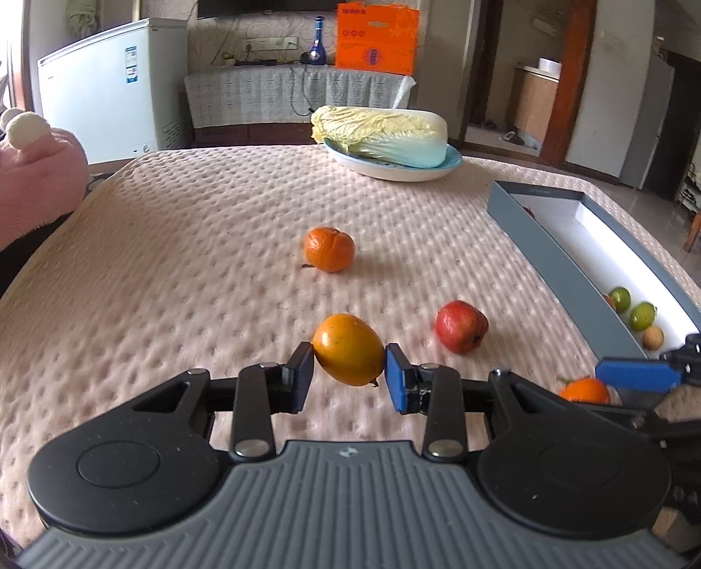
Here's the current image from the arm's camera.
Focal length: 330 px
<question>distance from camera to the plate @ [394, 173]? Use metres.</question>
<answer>0.390</answer>
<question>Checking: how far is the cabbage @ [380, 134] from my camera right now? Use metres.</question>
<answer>0.416</answer>
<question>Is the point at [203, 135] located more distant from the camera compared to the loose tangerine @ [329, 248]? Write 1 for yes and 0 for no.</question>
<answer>1</answer>
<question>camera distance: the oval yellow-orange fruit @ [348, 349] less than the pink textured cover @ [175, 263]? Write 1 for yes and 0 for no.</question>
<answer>1</answer>
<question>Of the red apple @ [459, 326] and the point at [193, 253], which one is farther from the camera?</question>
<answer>point at [193, 253]</answer>
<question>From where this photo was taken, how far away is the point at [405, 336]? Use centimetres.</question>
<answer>22.0</answer>
